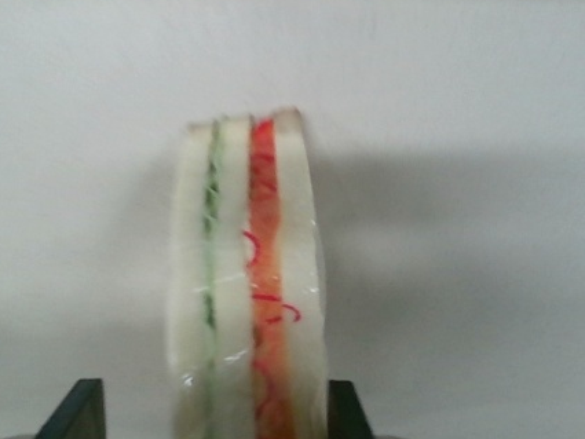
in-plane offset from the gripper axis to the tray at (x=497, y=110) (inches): right 4.3 and up 3.6
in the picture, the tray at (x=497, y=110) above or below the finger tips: above
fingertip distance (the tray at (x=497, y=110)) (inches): 6.2
